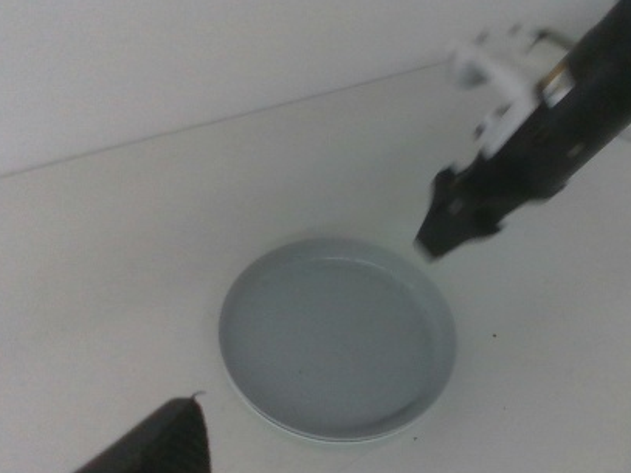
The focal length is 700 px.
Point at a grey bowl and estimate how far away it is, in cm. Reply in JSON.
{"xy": [335, 317], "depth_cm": 59.7}
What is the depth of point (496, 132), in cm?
44.7
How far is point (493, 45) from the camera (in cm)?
45.5
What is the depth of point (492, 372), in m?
0.589
